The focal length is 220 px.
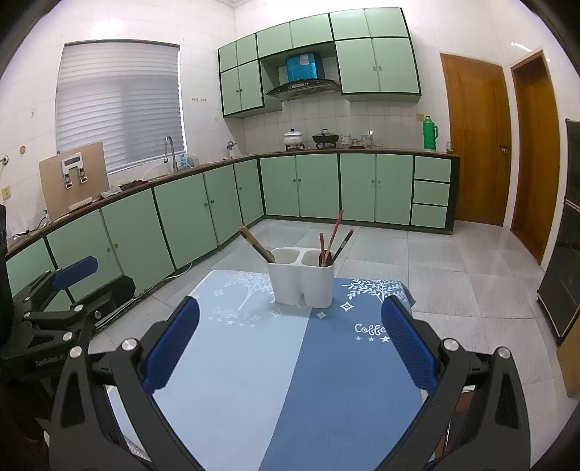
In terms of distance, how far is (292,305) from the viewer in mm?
521

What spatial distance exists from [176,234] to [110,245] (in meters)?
0.567

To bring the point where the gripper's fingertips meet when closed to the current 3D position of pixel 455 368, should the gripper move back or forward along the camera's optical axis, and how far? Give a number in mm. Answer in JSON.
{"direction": "back", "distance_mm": 77}

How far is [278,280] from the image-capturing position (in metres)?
0.495

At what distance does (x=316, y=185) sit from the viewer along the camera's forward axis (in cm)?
227.0

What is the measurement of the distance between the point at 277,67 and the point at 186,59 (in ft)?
3.882

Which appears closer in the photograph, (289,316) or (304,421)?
(304,421)

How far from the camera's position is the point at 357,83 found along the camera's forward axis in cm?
169.8

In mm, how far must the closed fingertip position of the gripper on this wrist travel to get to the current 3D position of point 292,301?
408

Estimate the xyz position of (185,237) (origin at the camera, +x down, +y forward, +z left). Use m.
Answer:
(0.003, 1.661, 0.850)

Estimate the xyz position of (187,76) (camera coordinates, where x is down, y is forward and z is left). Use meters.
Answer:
(-1.843, 1.864, 1.186)

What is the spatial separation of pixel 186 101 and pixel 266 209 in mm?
1651

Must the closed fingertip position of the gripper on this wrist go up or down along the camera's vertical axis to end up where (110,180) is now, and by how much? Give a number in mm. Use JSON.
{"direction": "up", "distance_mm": 525}

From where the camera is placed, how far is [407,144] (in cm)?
210.9

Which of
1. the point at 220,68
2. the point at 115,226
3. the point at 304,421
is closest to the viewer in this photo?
the point at 304,421

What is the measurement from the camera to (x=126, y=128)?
143.8 cm

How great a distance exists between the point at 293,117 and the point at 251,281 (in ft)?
8.391

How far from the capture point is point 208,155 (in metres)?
2.430

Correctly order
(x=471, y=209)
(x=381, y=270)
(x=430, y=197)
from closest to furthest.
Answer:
(x=381, y=270)
(x=430, y=197)
(x=471, y=209)

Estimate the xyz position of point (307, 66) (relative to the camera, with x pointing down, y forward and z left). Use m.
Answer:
(-1.899, 1.940, -0.184)

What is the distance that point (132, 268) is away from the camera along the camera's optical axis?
1.253 metres

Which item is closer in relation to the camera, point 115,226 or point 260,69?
point 115,226

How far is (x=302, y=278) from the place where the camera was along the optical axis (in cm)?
47.7

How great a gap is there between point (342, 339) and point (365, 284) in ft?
0.637

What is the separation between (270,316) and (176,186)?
1438 mm

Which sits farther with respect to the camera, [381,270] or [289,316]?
[381,270]

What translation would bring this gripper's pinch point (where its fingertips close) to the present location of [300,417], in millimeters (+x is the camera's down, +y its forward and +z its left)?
(244, 132, -14)
